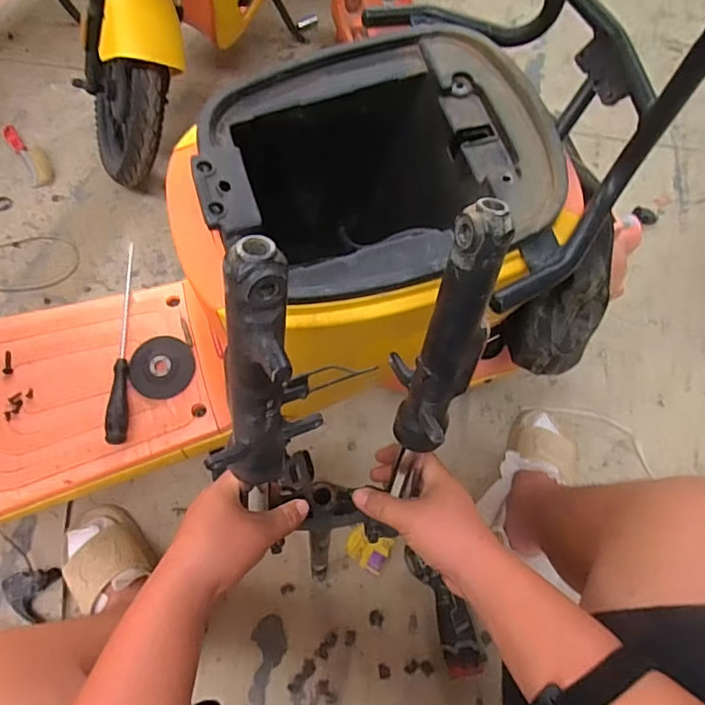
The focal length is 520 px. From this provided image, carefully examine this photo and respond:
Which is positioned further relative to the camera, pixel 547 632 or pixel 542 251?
pixel 542 251

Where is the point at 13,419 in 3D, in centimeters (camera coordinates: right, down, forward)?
(-44.4, 8.8, 68.4)

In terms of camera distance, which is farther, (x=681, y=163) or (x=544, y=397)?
(x=681, y=163)

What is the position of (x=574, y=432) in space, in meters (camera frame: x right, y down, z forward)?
(0.426, 0.153, 1.002)

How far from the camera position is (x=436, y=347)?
366 mm

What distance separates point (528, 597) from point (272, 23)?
1.821 metres

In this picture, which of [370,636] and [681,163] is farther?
[681,163]

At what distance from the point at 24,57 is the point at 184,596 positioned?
1.919m

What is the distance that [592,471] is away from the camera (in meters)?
0.966

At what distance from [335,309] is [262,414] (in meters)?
0.126

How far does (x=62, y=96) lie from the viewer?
1.492 meters

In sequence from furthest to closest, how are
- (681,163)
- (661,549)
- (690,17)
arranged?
(690,17) > (681,163) > (661,549)

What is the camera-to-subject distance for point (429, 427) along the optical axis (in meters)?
0.389

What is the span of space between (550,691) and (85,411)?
610 mm

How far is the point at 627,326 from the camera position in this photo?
1.142 meters

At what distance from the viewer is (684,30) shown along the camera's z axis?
1978 mm

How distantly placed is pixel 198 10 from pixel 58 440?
3.380 feet

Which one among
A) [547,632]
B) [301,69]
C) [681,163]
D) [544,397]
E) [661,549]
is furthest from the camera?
[681,163]

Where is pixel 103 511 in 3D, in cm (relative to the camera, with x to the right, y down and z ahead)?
(-41.4, 26.4, 86.9)

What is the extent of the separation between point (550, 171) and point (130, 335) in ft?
1.882

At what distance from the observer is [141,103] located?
106.3 centimetres

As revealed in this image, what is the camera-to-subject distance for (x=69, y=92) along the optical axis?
1.497 m

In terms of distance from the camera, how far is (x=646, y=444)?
101.4 cm
